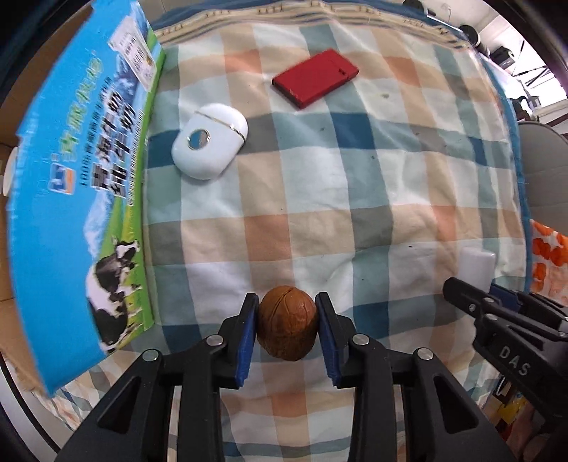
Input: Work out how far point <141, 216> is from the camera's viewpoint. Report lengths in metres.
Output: Somewhere near 0.149 metres.
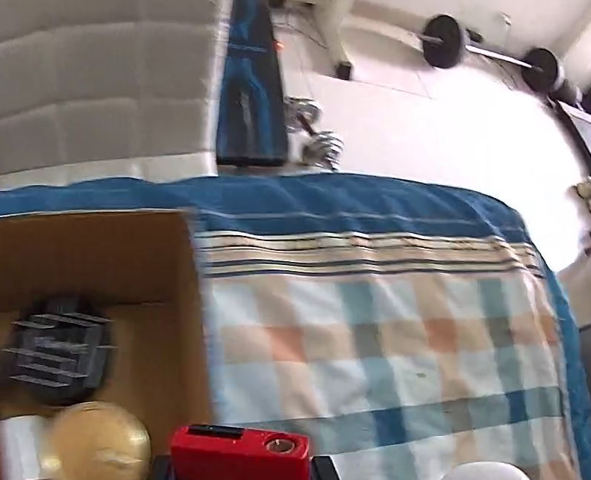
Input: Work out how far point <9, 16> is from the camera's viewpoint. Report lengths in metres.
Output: Somewhere near 0.478 metres.
